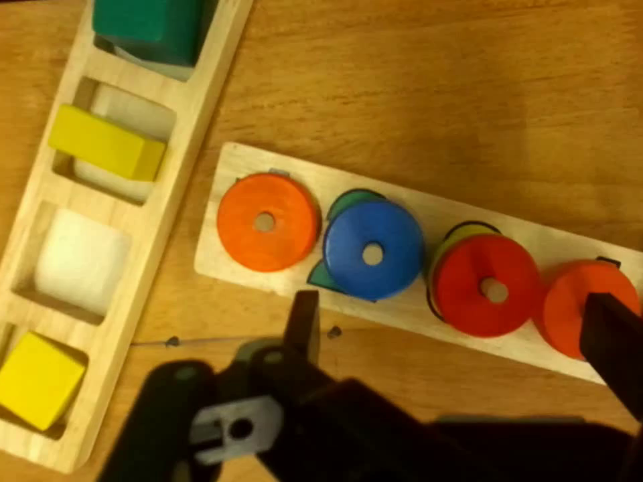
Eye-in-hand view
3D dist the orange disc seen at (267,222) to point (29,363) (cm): 11.6
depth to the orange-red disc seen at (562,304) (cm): 17.0
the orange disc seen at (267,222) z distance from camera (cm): 18.1
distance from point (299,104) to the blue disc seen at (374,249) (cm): 7.1
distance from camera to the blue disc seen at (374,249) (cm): 17.1
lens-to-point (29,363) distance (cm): 20.8
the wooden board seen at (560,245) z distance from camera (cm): 18.5
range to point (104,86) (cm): 20.6
